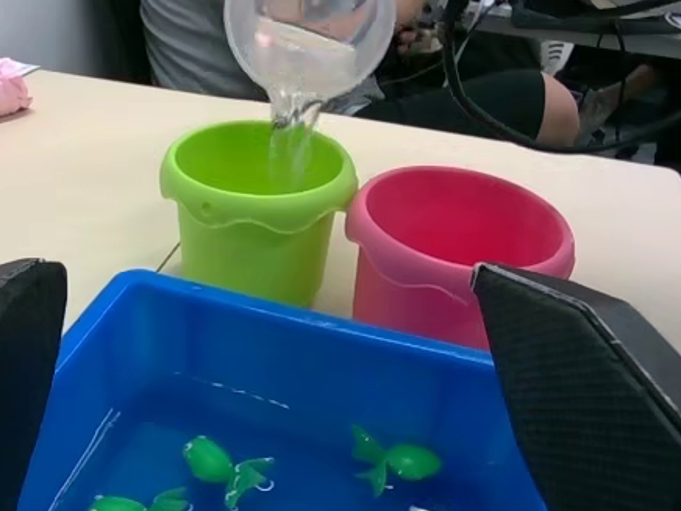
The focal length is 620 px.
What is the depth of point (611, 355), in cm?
6.7
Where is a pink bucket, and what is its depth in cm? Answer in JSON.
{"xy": [416, 203], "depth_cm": 38.9}
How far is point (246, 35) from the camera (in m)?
0.346
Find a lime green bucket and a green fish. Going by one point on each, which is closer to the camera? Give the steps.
Lime green bucket: pixel (252, 227), depth ≈ 35.8 cm
Green fish: pixel (208, 458), depth ≈ 27.6 cm
Compare the depths: 27.6 < 35.8
Answer: green fish
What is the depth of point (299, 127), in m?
0.390
